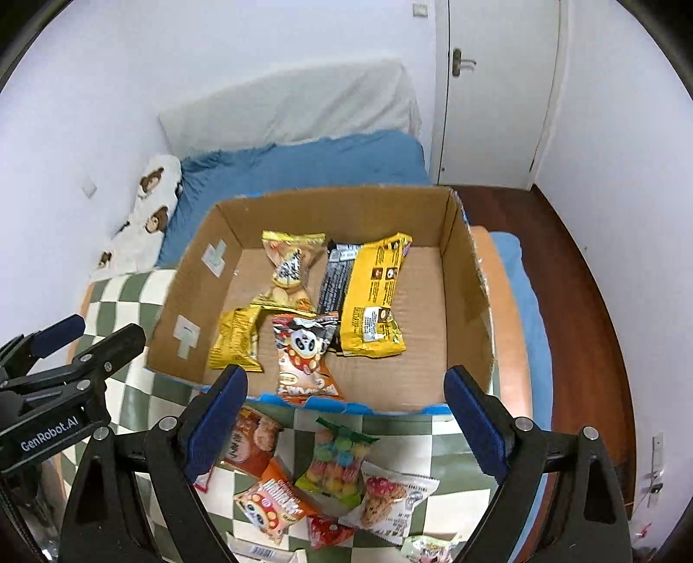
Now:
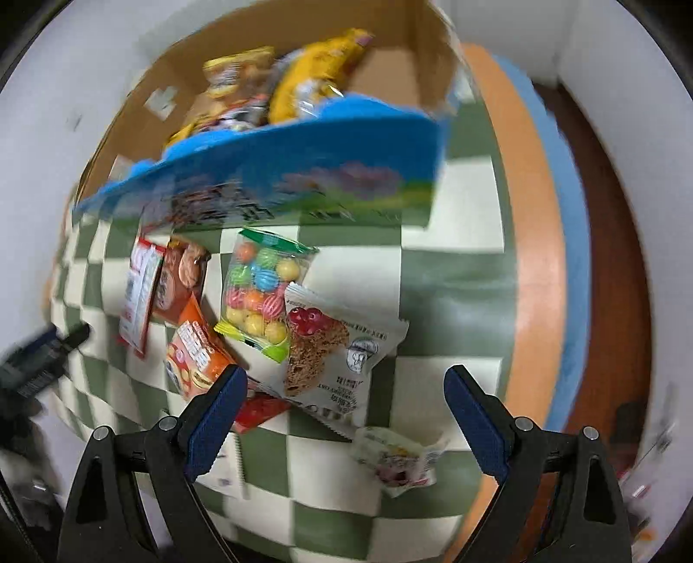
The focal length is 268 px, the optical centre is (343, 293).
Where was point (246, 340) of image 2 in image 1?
[323, 492]
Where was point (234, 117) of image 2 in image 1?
[309, 329]
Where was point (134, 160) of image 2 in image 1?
[193, 321]
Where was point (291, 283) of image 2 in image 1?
[364, 461]
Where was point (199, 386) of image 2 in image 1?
[286, 522]
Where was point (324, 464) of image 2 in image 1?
[379, 561]
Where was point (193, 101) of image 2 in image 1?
[240, 255]
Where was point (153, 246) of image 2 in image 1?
hidden
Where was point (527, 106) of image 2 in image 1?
[520, 303]
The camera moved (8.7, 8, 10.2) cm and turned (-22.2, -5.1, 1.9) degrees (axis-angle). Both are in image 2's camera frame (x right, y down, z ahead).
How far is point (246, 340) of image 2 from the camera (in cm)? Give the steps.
In image 1: (323, 492)
Lens distortion: too large to triangulate
Depth ≈ 20.2 cm
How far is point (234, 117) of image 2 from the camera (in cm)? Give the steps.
In image 1: (309, 329)
Lens distortion: too large to triangulate
Depth ≈ 18.5 cm
